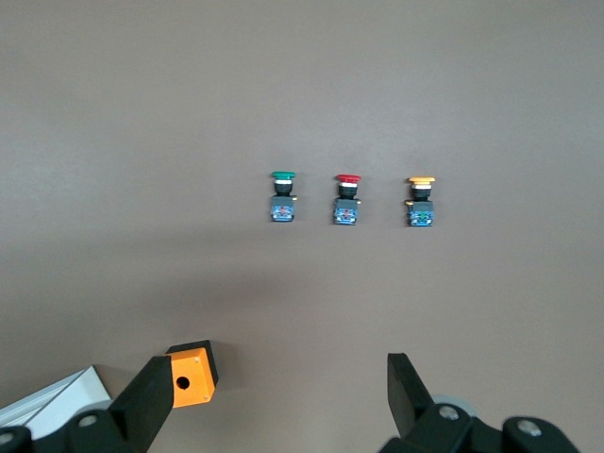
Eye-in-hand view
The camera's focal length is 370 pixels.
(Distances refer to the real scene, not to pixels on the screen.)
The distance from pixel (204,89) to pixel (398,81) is 31 cm.
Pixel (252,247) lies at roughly 61 cm from the camera.
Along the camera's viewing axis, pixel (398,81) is 57 cm out.
